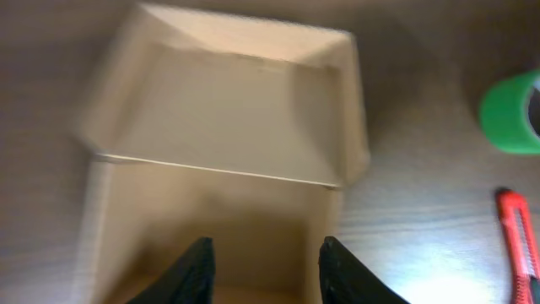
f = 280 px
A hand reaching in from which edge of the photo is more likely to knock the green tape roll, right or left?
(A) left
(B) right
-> (B) right
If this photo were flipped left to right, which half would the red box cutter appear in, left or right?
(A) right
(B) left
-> (B) left
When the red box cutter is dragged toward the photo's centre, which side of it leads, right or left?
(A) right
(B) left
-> (B) left
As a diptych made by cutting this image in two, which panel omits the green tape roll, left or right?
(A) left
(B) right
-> (A) left
